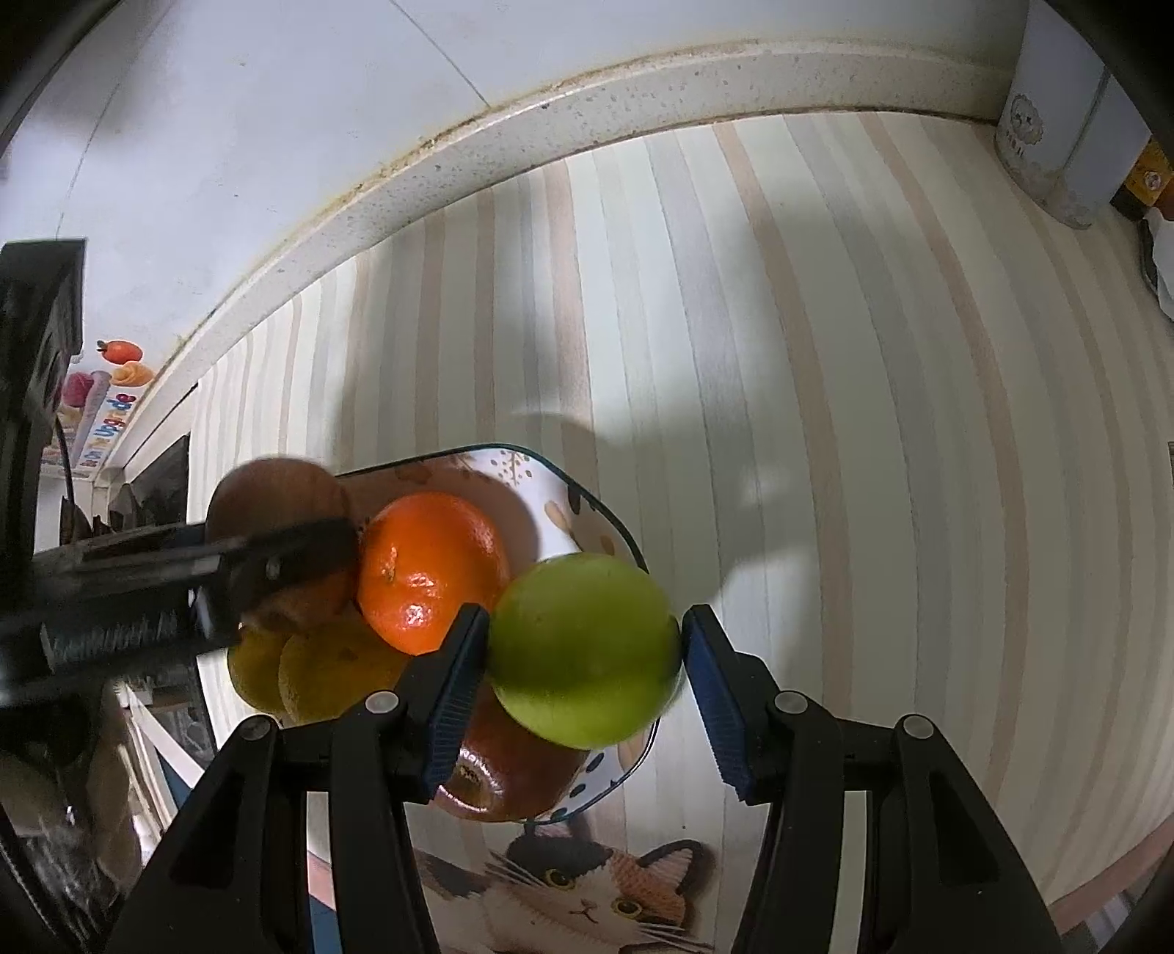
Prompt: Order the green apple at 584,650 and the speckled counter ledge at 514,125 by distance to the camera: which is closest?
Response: I'd say the green apple.

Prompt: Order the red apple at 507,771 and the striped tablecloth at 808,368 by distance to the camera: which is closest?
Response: I'd say the red apple.

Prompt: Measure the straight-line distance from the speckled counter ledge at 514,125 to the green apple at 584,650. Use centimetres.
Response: Best guess: 24.8 centimetres.

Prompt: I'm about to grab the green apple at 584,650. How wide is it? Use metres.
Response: Around 0.046 metres, I'd say.

